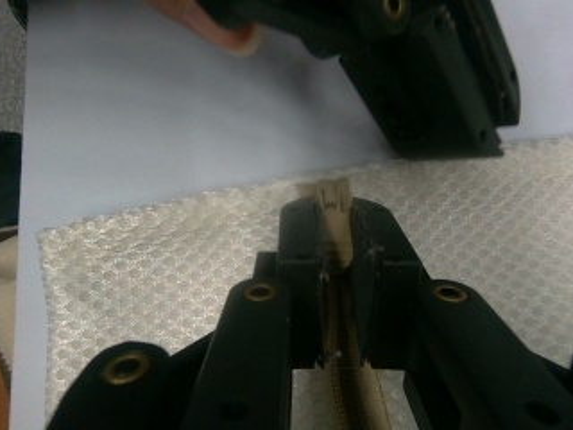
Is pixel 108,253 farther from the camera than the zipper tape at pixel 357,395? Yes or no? Yes
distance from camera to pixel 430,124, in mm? I'd estimate 89 mm.
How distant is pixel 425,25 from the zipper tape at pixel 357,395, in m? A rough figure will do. Roughly 0.08 m in a straight line.
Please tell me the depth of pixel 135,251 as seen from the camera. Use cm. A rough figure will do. 12 cm.
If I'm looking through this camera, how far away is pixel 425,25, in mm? Its depth is about 71 mm.
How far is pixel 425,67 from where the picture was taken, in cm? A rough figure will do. I'd estimate 8 cm.
